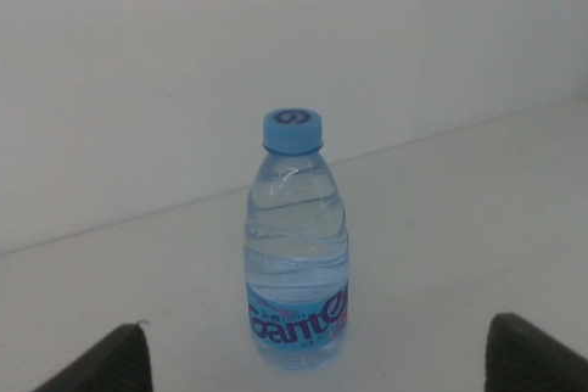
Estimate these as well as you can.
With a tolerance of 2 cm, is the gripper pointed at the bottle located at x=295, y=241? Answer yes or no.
no
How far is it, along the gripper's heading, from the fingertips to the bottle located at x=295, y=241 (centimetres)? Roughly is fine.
The axial distance from the jaws to the bottle located at x=295, y=241 is 18 cm.
